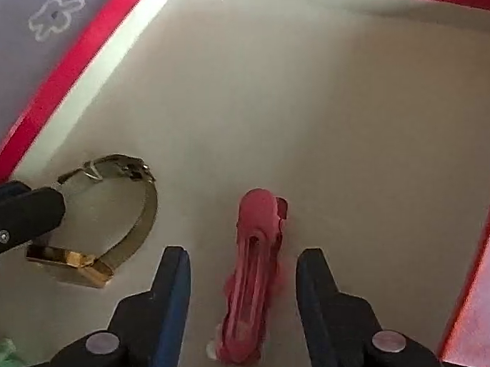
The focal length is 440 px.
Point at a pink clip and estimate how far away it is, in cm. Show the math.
Position in the image: (263, 212)
Endpoints: (232, 273), (276, 281)
Size in the image = √((276 − 232)² + (281 − 273)²) = 45 px
Real size ≈ 1.4 cm
Depth = focal length × real size / size in the image = 440 × 1.4 / 45 = 13.7 cm
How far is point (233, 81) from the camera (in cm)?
19.7
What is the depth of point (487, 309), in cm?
11.1
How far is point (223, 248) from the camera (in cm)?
15.7
